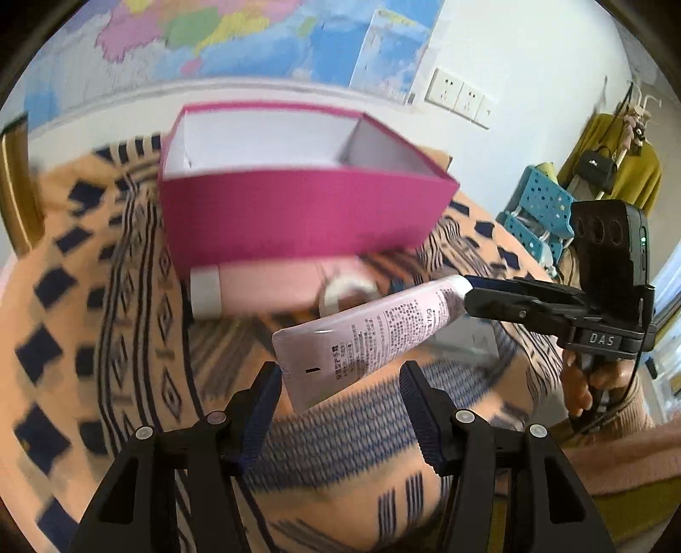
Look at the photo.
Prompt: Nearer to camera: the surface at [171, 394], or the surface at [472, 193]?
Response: the surface at [171, 394]

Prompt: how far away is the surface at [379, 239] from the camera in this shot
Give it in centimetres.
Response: roughly 28.3 centimeters

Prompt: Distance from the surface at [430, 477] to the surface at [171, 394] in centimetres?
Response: roughly 19.6 centimeters

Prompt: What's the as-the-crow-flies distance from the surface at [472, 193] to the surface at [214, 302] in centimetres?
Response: roughly 81.7 centimeters

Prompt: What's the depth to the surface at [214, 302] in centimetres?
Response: roughly 17.9 centimeters

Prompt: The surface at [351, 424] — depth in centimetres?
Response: roughly 17.1 centimeters

